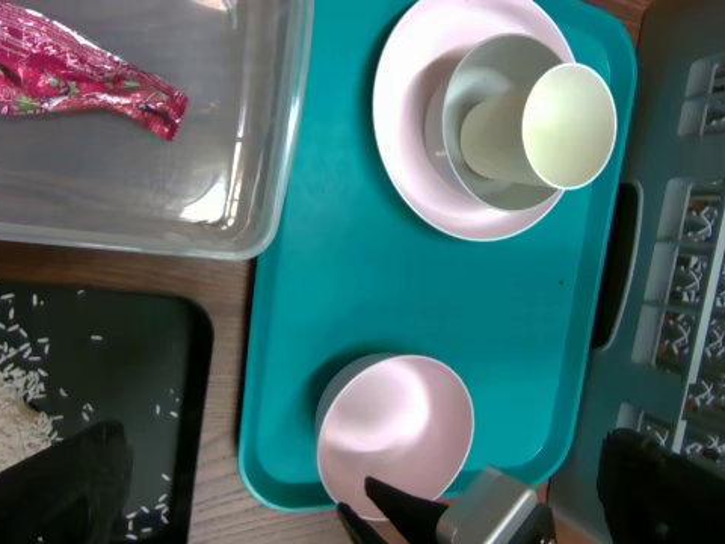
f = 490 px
**Question:** Who is nearer to the camera, the surface at [43, 46] or the surface at [301, 443]?
**Answer:** The surface at [43, 46]

**Question:** Estimate the camera's range to the surface at [459, 340]. [cm]
**Answer:** 40.3 cm

**Question:** How much further from the camera does the surface at [594, 319] appear to be than the surface at [106, 121]? [cm]
**Answer:** 14.5 cm

**Question:** Determine whether the surface at [541, 35] or the surface at [94, 466] is closer to the camera.
**Answer:** The surface at [94, 466]

